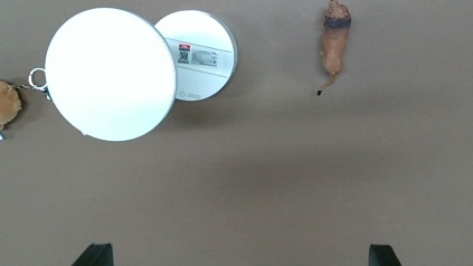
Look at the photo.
Prompt: What left-right and up-down translation of the end effector aligns it with the white round-based stand located at (202, 46), leaving depth alone in millimeters? Just the number. Use signs: + is left and down.
Response: (76, -85)

Prompt: Depth to the white round-based stand located at (202, 46), please. In millimeters, please. Just the number.
Response: 560

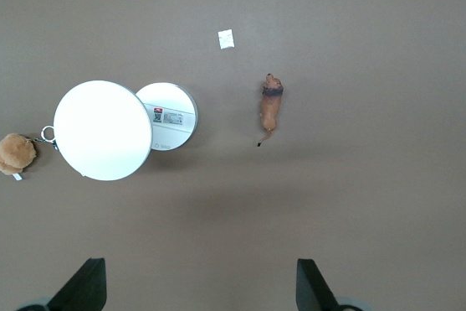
Prompt: What left-right and up-down translation of the end effector aligns it with the white round-based stand located at (171, 106), leaving depth alone in millimeters? Just the number. Positive means left and down.
Response: (79, -90)

Prompt: Depth to the white round-based stand located at (171, 106), please. In millimeters, please. Just the number.
Response: 558

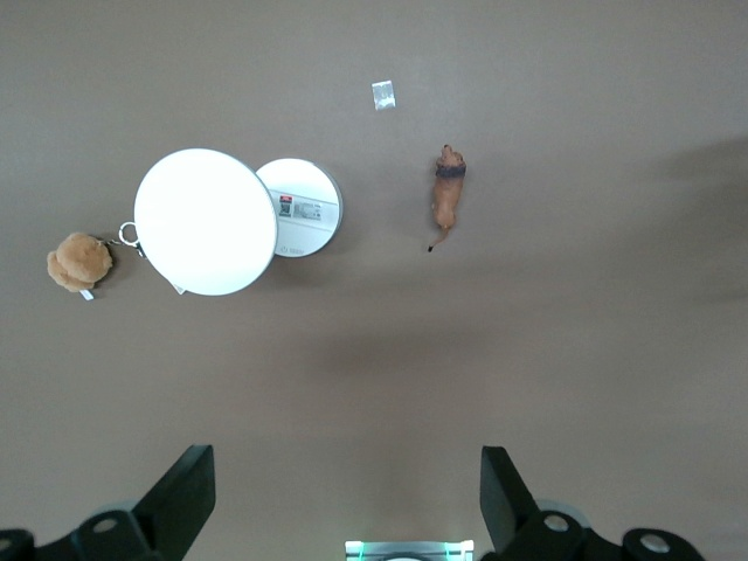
Prompt: What left-right and up-down translation of the end effector aligns it with the white round-based stand located at (307, 201), leaving depth alone in millimeters? Just the number. Use signs: + is left and down.
Response: (74, -129)

Prompt: Depth to the white round-based stand located at (307, 201), please. In millimeters, please. Just the number.
Response: 545

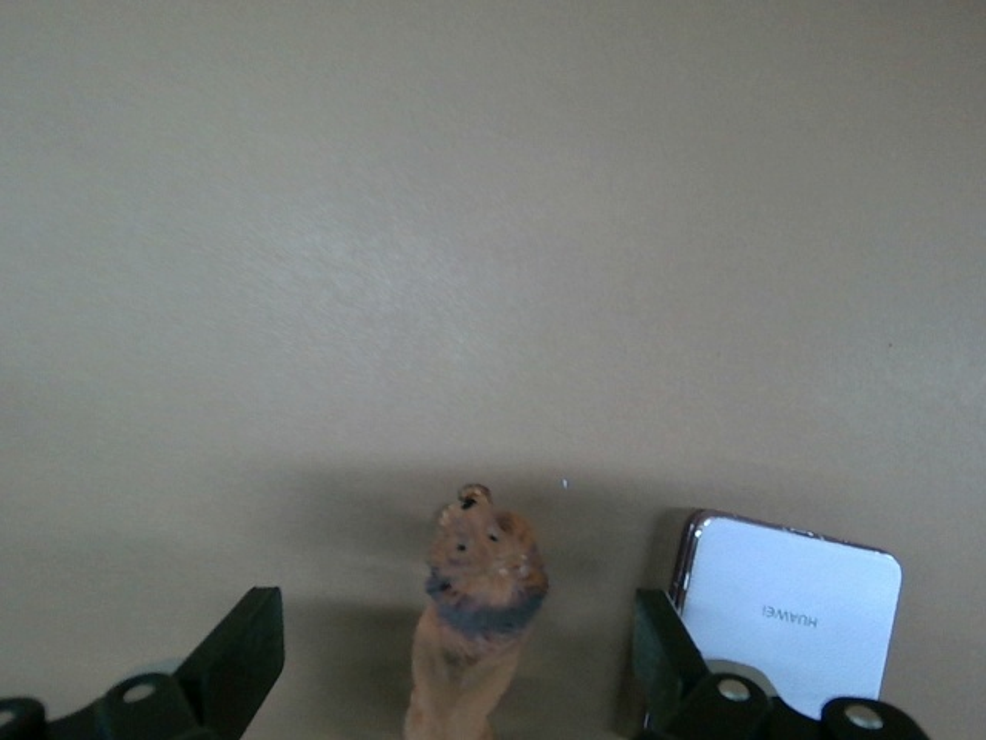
Prompt: What left-right and up-down translation of the end effector aligns it with the tan plush toy, leaving depth alone in millimeters? Just the number. Count left and down as positive.
Response: (-8, -9)

Prompt: Depth to the tan plush toy, please. In millimeters, please. Just the number.
Response: 156

